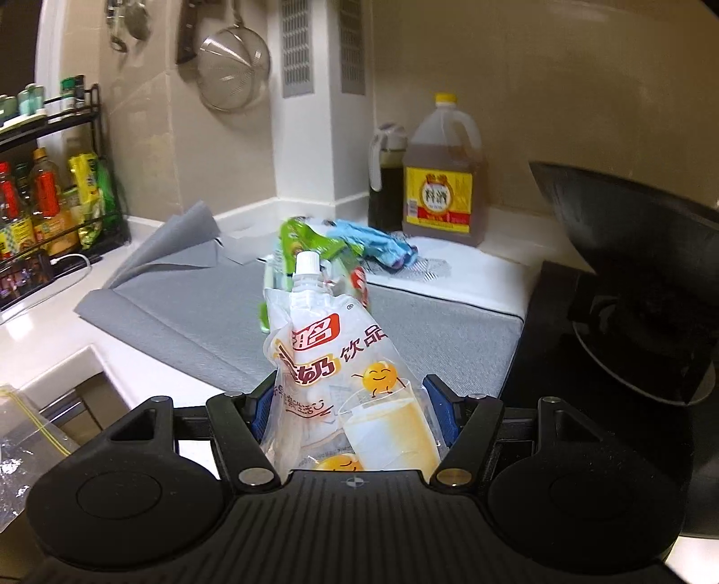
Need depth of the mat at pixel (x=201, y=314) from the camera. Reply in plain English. Somewhere near 366 mm.
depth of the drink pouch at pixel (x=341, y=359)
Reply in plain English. Close to 131 mm.
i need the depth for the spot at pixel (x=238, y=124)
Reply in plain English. About 537 mm.
